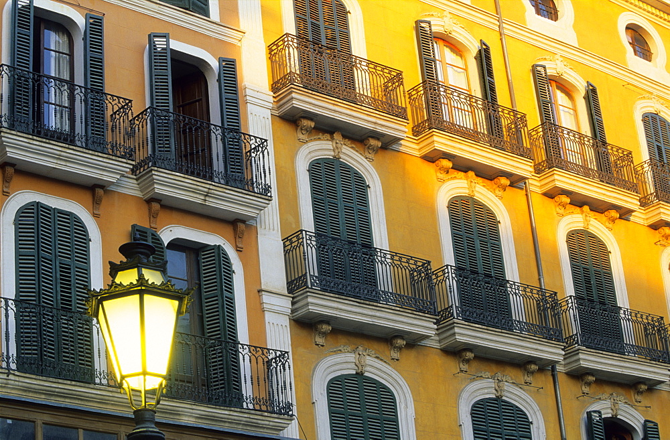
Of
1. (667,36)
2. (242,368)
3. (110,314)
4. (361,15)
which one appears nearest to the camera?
(110,314)

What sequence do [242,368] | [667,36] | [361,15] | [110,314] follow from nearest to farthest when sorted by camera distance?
[110,314] → [242,368] → [361,15] → [667,36]

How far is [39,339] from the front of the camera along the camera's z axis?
16766 mm

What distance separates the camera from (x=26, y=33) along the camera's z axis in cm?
1861

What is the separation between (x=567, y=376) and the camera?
2297 cm

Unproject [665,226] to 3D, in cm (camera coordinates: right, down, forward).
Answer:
(662, 12, 2633)

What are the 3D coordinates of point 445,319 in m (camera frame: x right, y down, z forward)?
(1.79, 1.61, 21.23)

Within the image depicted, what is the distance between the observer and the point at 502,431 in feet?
71.4

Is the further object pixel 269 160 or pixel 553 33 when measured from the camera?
pixel 553 33

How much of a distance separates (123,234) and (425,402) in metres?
5.63

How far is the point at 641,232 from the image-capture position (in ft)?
86.0

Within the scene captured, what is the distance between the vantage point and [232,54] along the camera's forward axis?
70.3ft

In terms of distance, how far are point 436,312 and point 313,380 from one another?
2665mm

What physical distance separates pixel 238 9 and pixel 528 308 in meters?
7.11

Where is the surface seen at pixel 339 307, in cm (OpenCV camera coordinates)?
(7, 132, 1978)

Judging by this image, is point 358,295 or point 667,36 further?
point 667,36

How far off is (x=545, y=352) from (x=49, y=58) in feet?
30.9

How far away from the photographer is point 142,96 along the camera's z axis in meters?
20.0

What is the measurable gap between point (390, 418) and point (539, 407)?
3271 millimetres

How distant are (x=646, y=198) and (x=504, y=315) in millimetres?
5491

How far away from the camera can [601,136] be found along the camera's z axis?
2623cm

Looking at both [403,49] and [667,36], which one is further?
[667,36]

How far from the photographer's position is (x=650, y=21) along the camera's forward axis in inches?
1165
